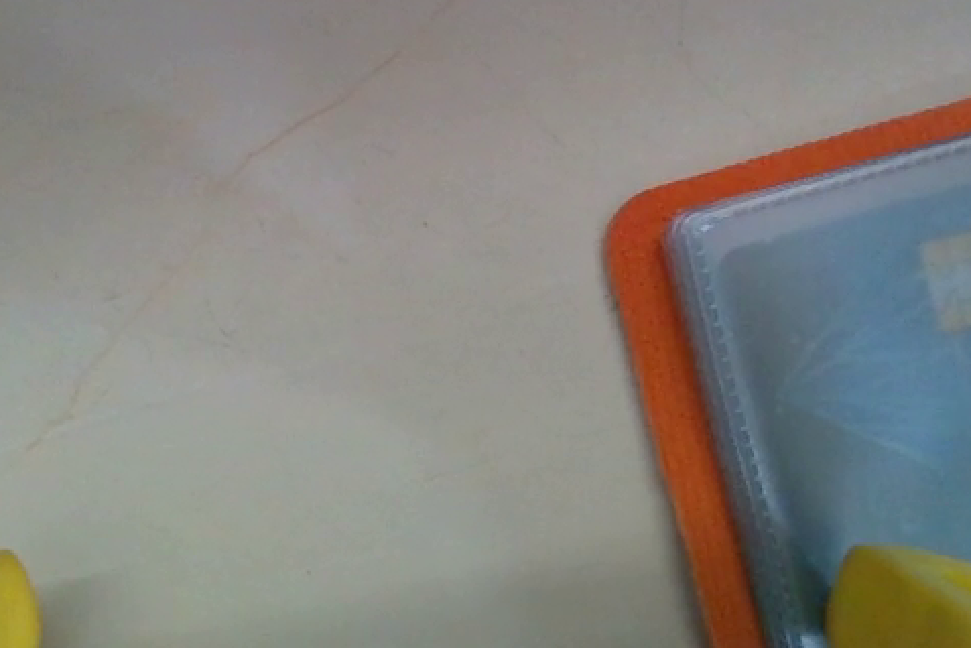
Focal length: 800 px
How far forward is the teal credit card, measured from the fingertips along where the gripper points, in cm? Digits only.
1.8
Looking at the image, is the teal credit card situated on the gripper's left or right?
right
Using the camera on my hand, how far up or down is the teal credit card from where I point, in cm? Digits only. Use signs: + is down.
-2.8
